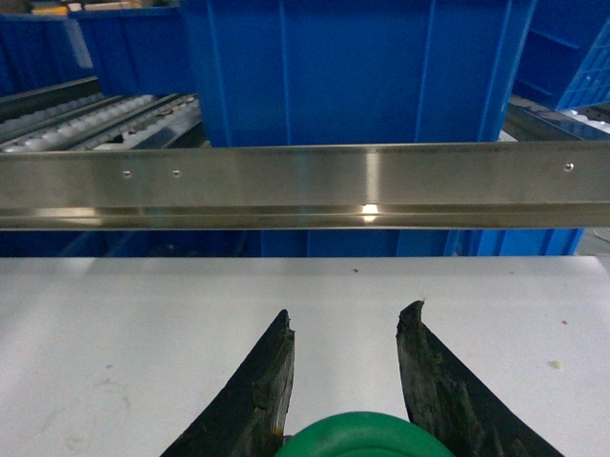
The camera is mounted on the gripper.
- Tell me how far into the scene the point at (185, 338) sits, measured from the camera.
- 42.6 cm
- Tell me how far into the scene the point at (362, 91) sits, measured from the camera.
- 37.8 cm
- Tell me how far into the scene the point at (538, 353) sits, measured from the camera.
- 39.2 cm
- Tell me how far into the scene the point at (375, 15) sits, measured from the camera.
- 33.9 cm
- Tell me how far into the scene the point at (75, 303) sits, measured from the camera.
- 47.8 cm
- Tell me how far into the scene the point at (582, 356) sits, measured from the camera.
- 38.7 cm
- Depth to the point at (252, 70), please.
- 37.2 cm
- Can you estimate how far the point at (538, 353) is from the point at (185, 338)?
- 37.5 cm
